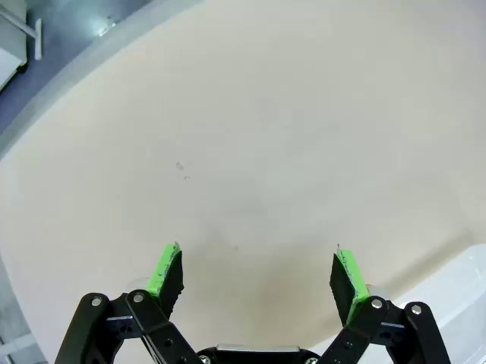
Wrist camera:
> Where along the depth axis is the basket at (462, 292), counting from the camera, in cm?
Maybe 20.2 centimeters.
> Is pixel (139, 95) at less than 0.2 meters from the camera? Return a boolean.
false
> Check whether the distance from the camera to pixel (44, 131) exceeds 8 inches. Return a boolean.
true
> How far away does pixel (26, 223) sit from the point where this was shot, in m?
That's 0.282 meters.
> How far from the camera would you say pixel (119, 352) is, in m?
0.246 meters or so.
